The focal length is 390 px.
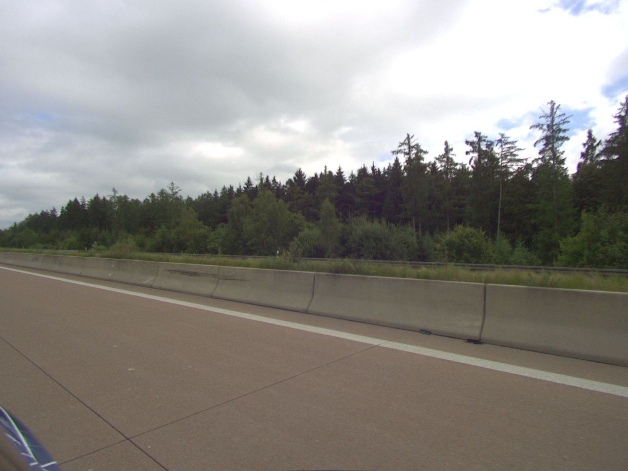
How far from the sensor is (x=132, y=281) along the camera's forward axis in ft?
45.0

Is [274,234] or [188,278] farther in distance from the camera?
[274,234]

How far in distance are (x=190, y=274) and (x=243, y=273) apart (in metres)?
2.51

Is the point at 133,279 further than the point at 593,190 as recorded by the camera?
No

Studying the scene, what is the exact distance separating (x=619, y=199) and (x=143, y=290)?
2954 inches

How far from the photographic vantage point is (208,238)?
7792cm

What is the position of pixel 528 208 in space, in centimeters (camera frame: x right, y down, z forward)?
(3827, -465, 6862)

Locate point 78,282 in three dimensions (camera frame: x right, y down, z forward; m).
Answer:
(-8.89, 1.71, 15.15)

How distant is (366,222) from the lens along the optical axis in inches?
1963

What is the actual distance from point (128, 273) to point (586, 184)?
8633cm

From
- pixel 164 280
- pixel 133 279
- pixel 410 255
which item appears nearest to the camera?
pixel 164 280

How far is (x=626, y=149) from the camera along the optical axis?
6144 centimetres

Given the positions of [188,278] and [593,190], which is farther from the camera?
[593,190]

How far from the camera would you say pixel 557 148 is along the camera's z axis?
61383mm

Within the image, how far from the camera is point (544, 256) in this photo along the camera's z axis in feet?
200

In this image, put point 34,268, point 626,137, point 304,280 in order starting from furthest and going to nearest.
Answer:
1. point 626,137
2. point 34,268
3. point 304,280

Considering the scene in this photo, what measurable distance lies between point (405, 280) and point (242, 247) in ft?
200

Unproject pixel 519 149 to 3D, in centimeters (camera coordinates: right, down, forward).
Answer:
(3776, -1537, 7070)

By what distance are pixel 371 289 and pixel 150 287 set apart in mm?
8406

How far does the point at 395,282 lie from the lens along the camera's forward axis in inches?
266

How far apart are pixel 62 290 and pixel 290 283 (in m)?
8.27

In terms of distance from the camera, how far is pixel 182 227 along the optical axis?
7955cm

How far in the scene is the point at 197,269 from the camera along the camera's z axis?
1122 cm
